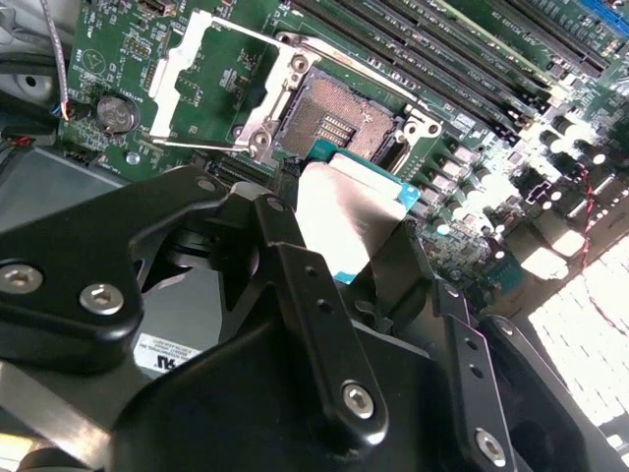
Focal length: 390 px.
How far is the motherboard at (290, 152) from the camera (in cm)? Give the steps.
Real size ≈ 32.4 cm
Edges: (67, 152), (622, 152)
Size in the image = 622 − 67 = 555 px
Depth = focal length × real size / size in the image = 390 × 32.4 / 555 = 22.8 cm
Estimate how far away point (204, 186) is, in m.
0.105
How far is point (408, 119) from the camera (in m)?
0.212
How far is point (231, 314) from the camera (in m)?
0.104
